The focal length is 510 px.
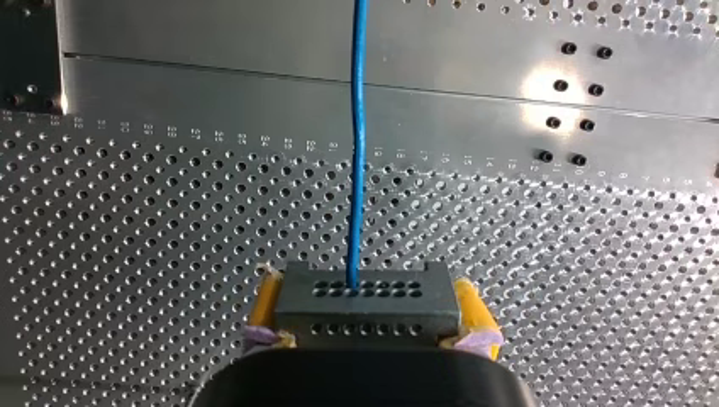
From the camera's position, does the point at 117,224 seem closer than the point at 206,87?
No

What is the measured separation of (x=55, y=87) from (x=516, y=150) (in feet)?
1.294

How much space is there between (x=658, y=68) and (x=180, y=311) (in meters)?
0.480

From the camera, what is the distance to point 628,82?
1.418ft

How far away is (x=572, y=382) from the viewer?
52.4 cm

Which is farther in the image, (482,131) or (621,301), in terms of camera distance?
(621,301)

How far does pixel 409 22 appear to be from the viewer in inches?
16.39

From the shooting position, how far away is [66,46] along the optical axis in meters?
0.420

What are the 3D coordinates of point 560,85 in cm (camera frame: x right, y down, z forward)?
(16.7, -11.1, 43.1)

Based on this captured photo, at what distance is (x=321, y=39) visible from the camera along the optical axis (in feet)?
1.378

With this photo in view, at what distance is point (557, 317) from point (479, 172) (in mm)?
170

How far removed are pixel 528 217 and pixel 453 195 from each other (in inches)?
2.85

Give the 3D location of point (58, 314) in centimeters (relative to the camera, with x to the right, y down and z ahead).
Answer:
(-29.3, 9.3, 49.5)

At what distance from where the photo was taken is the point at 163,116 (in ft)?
1.438

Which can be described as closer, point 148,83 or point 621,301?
point 148,83

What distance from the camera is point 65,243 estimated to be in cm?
47.3

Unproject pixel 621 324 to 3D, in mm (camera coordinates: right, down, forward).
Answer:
(255, 105, 504)

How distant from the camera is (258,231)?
0.472 m

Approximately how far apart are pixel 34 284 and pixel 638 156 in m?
0.567

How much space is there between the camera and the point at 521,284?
19.38 inches

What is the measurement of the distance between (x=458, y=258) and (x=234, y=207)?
0.213 meters
